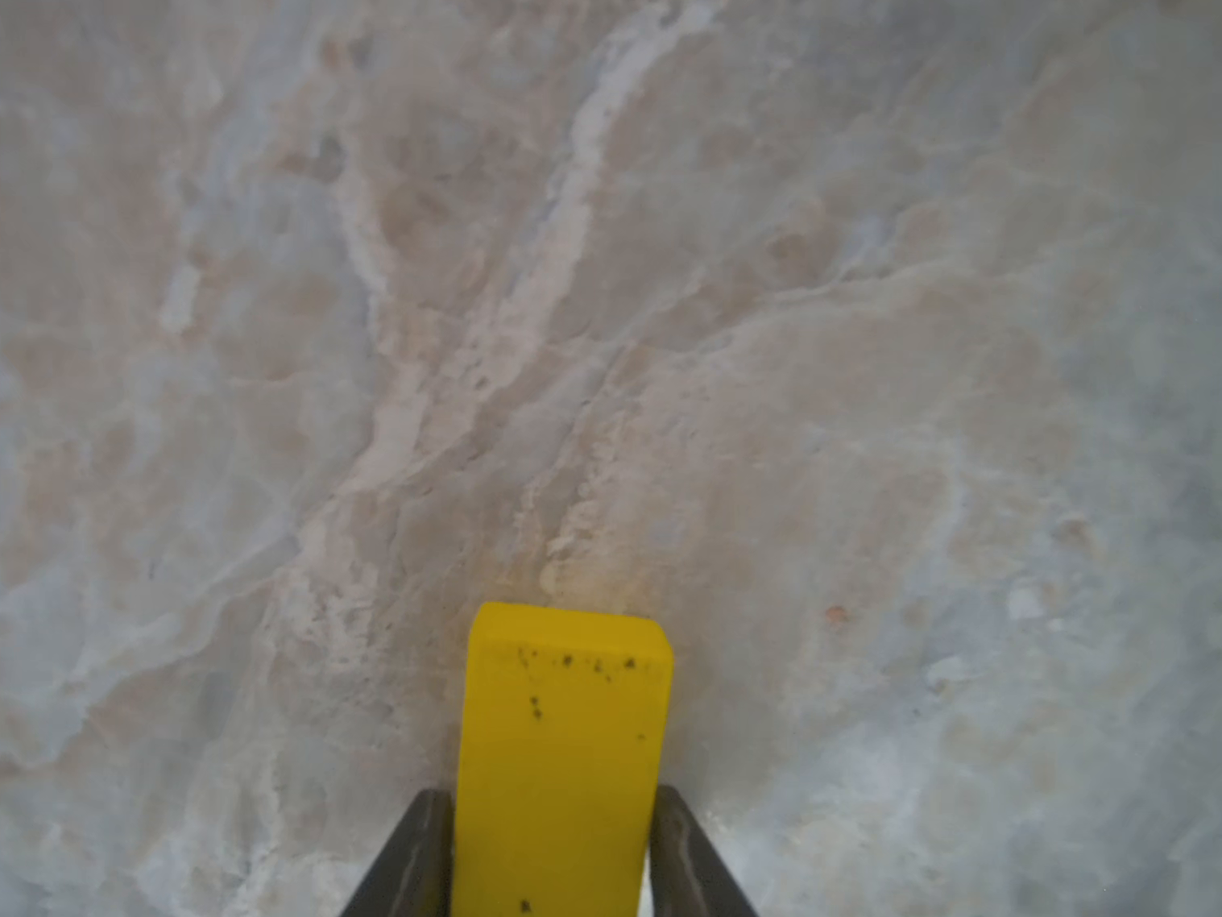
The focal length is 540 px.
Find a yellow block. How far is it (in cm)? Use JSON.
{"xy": [565, 672], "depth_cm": 7.8}
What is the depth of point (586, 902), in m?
0.084
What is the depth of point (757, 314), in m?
0.086
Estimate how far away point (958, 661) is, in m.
0.092
